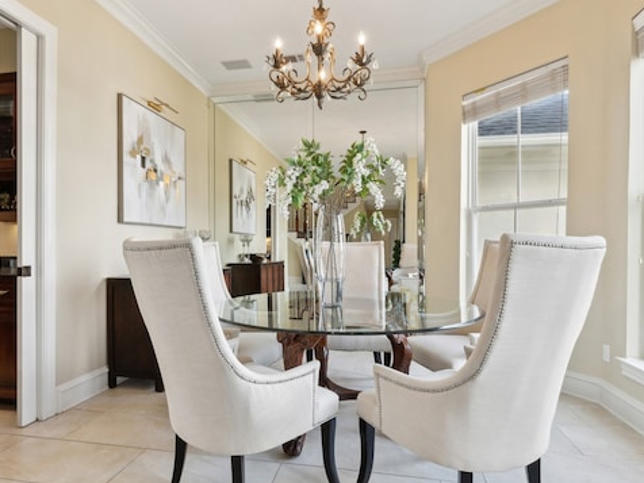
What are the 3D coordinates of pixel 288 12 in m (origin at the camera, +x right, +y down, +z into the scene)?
(-0.27, -1.84, 3.35)

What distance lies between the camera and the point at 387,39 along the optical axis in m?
3.90

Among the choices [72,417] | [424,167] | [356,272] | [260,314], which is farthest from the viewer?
[424,167]

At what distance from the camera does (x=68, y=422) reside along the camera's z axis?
93.7 inches

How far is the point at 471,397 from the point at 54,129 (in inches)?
107

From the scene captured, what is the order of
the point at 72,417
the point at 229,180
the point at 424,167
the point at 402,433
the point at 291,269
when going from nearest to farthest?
the point at 402,433 → the point at 72,417 → the point at 424,167 → the point at 229,180 → the point at 291,269

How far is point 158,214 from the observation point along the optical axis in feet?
12.2

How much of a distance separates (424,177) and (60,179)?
3.33 meters

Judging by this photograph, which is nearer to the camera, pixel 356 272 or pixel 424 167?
pixel 356 272

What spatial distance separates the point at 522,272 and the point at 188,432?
4.09 feet

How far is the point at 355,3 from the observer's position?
327cm

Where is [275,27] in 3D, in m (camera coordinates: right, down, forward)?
(-0.41, -1.83, 3.56)

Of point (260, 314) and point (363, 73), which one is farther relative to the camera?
point (363, 73)

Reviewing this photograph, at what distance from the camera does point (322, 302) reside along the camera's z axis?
2.35m

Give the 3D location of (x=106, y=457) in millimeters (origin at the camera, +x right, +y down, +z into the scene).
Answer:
(-1064, 1066, 1980)

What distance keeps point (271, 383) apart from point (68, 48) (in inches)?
102

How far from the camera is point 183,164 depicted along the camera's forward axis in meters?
4.20

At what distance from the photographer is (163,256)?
52.6 inches

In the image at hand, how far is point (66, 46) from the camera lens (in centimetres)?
263

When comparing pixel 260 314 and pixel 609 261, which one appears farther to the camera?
pixel 609 261

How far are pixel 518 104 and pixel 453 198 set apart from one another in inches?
38.1

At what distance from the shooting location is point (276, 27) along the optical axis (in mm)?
3564

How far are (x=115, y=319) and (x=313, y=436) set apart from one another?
173cm
